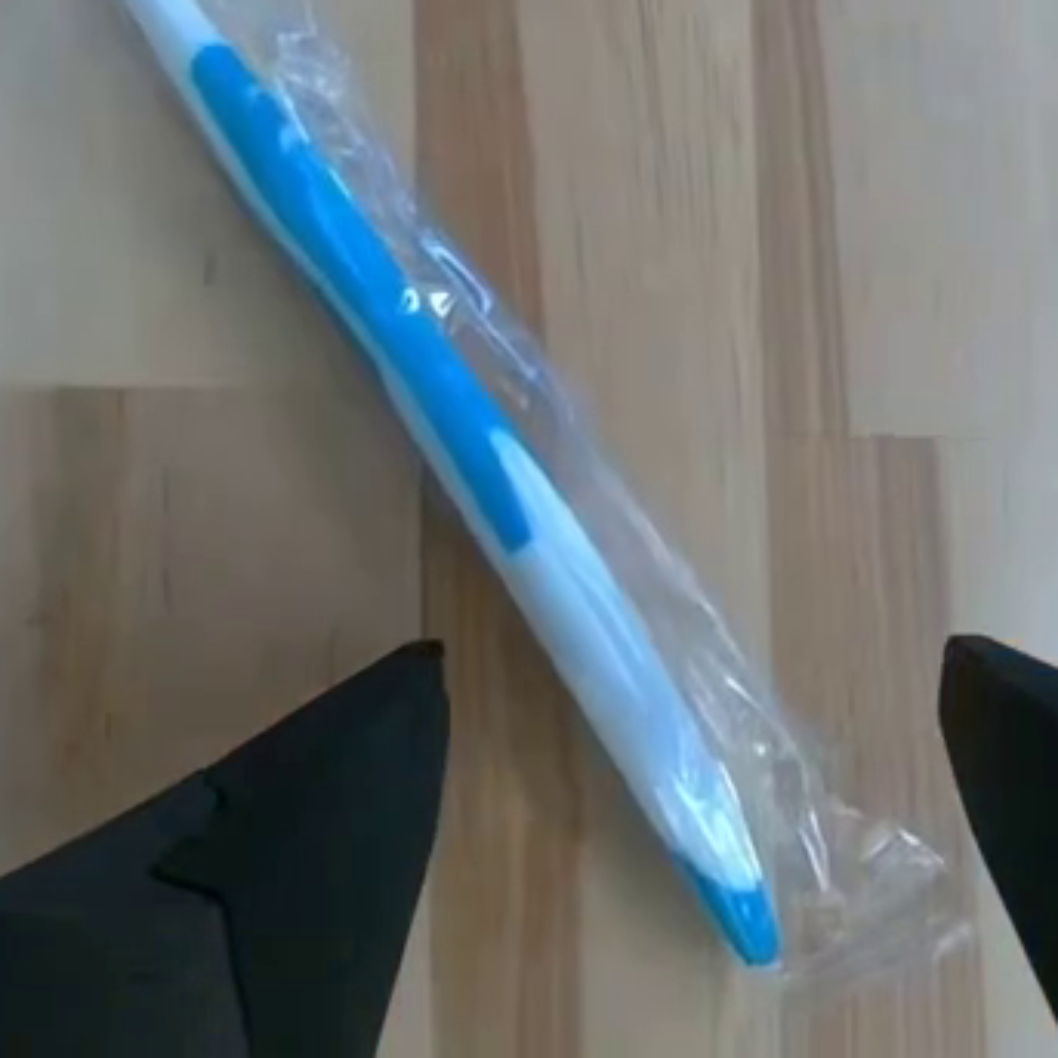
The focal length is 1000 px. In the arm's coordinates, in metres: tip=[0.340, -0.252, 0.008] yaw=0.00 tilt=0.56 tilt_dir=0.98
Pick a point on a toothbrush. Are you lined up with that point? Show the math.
Toothbrush: at (581, 612)
Spot straight below the gripper: (683, 666)
Gap right in the picture: about -0.016 m
Gap up in the picture: about 0.007 m
Picture right, in the arm's axes = (cos(yaw), sin(yaw)) = (cos(0.00), sin(0.00)) = (1.000, 0.000)
Picture up, in the arm's axes = (-sin(yaw), cos(yaw)) = (0.000, 1.000)
Move = gap right * picture right + gap up * picture up = -0.016 * (1.000, 0.000) + 0.007 * (0.000, 1.000) = (-0.016, 0.007) m
New position = tip + move = (0.340, -0.252) + (-0.016, 0.007) = (0.324, -0.245) m
Length of the move = sqrt((-0.016)^2 + 0.007^2) = 0.017 m
Lined up (within 0.02 m)? 0.017 < 0.02, so yes
